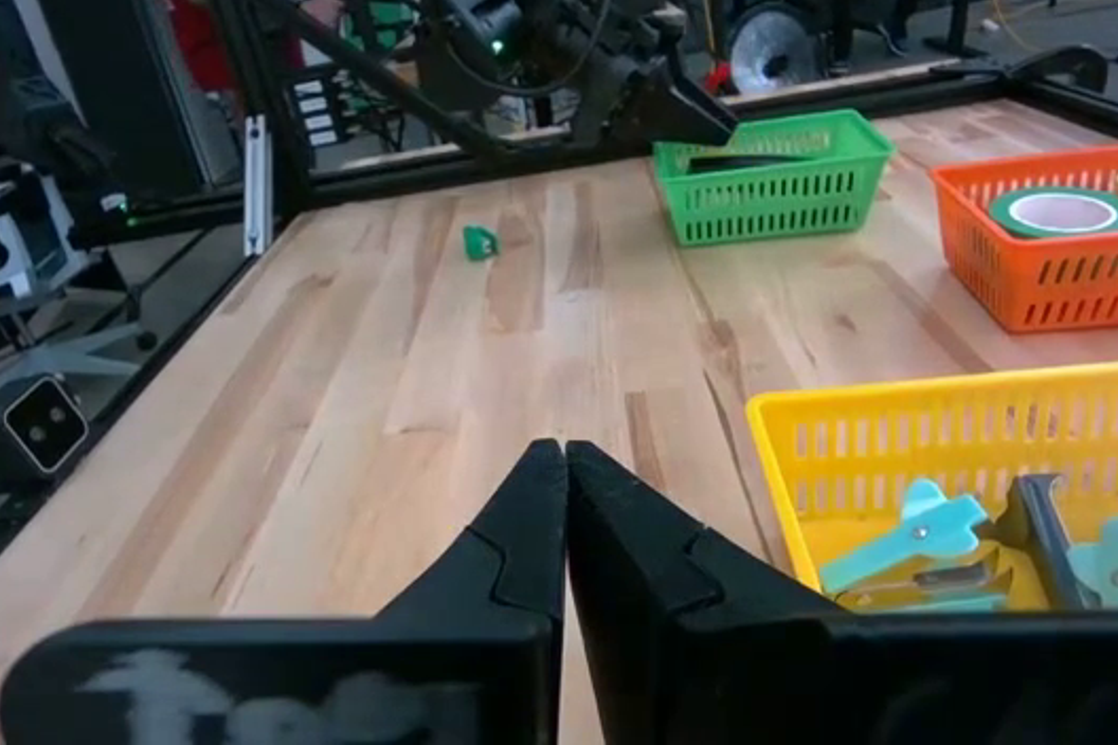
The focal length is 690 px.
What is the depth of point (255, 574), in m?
0.301
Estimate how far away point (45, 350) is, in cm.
233.7
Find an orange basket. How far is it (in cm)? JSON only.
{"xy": [1100, 280], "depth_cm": 31.6}
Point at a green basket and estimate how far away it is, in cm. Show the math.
Location: (790, 197)
Edges: (663, 190), (884, 165)
Apparent span = sqrt((884 - 663)^2 + (190 - 165)^2) = 222 px
Real span ≈ 14.1 cm
Depth = focal length * real span / apparent span = 690 * 14.1 / 222 = 43.8 cm
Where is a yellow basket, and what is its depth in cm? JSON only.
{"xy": [1091, 424], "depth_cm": 23.7}
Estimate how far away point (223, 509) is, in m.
0.344
